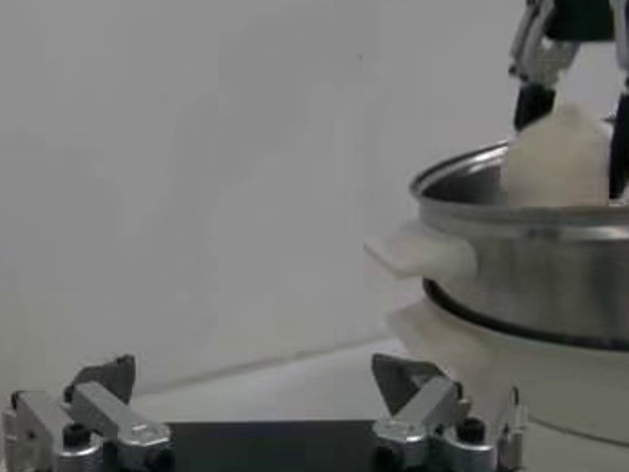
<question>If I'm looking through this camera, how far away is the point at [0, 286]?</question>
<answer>The point at [0, 286] is at a depth of 670 millimeters.</answer>
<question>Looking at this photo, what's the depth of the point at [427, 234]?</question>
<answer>The range from the camera to the point at [427, 234] is 396 millimeters.</answer>
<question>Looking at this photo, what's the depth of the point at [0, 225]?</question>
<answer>From the viewpoint of this photo, the point at [0, 225] is 655 millimeters away.</answer>
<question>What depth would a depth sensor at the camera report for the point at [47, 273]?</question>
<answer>Looking through the camera, the point at [47, 273] is about 675 millimeters away.</answer>
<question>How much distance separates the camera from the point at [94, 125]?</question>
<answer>The depth of the point at [94, 125] is 648 millimeters.</answer>
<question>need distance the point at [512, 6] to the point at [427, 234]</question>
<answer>Going straight from the point at [512, 6] to the point at [427, 234] covers 407 millimeters.</answer>
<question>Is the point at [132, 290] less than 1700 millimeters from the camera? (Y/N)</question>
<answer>Y</answer>
